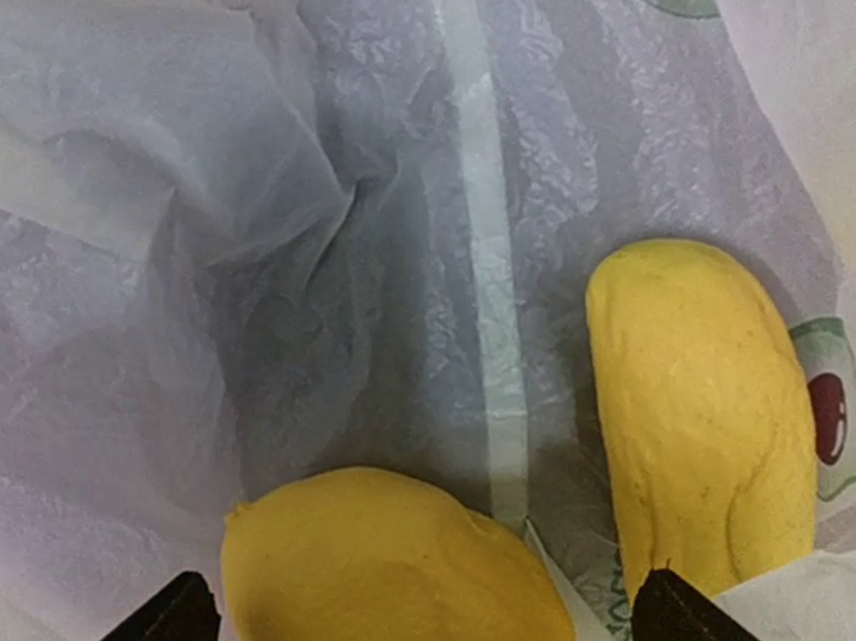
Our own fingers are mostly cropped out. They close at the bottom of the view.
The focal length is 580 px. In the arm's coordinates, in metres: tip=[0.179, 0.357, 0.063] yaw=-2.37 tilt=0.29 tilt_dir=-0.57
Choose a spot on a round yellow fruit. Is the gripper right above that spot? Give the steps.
Round yellow fruit: pixel (383, 601)
Going straight down, the gripper lands at: (426, 602)
Gap right in the picture ≈ -0.008 m
Gap up in the picture ≈ 0.000 m
Picture right, in the arm's axes = (cos(yaw), sin(yaw)) = (cos(-2.37), sin(-2.37)) = (-0.717, -0.697)
Picture up, in the arm's axes = (-sin(yaw), cos(yaw)) = (0.697, -0.717)
Move = gap right * picture right + gap up * picture up = -0.008 * (-0.717, -0.697) + 0.000 * (0.697, -0.717) = (0.006, 0.006) m
Target = tip + move = (0.179, 0.357) + (0.006, 0.006) = (0.185, 0.363) m
Distance to move = sqrt(0.006^2 + 0.006^2) = 0.008 m
Lined up (within 0.02 m)? 0.008 < 0.02, so yes
